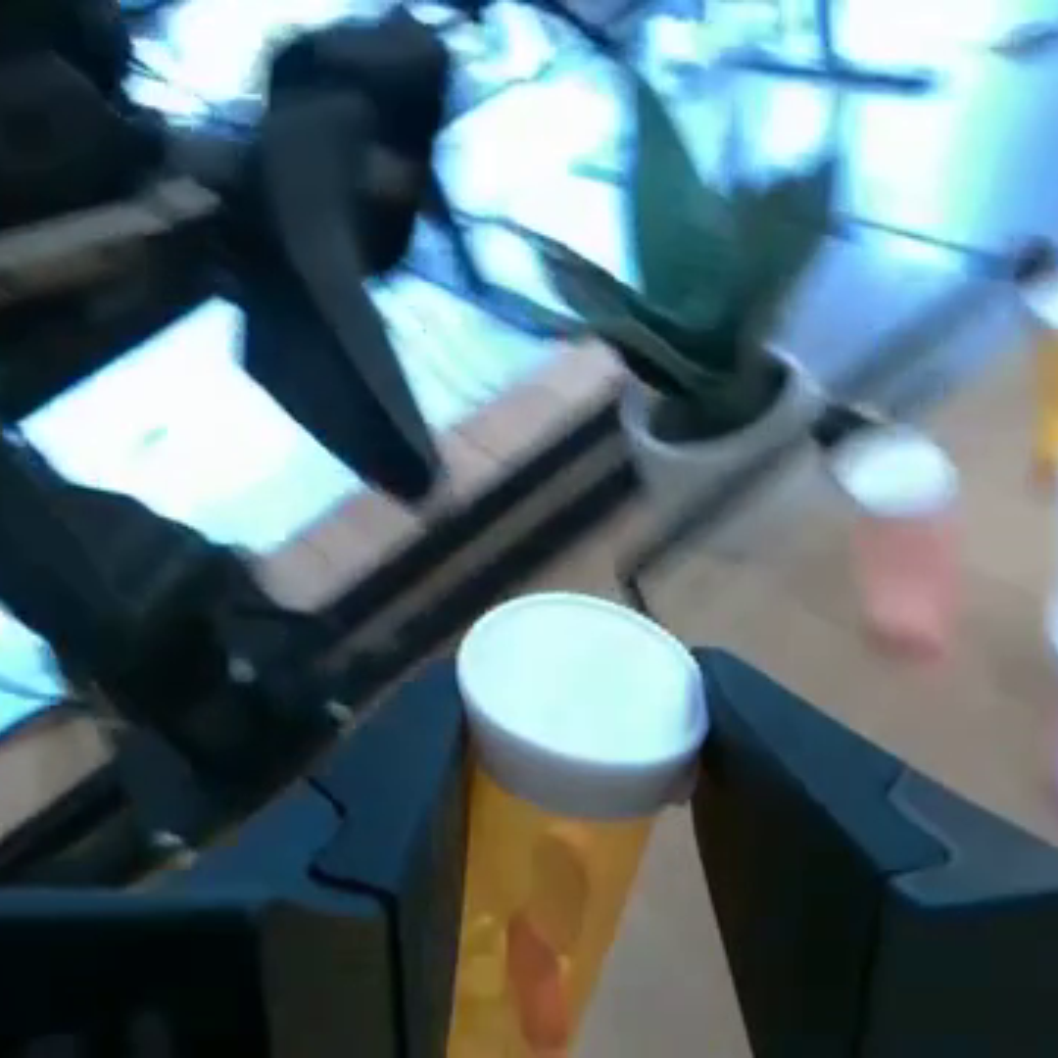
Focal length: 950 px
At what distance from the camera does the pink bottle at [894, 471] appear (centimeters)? 24.1
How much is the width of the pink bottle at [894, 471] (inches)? 1.1
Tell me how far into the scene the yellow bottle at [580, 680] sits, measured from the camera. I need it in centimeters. 9.6
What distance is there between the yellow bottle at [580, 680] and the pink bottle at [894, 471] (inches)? 6.9
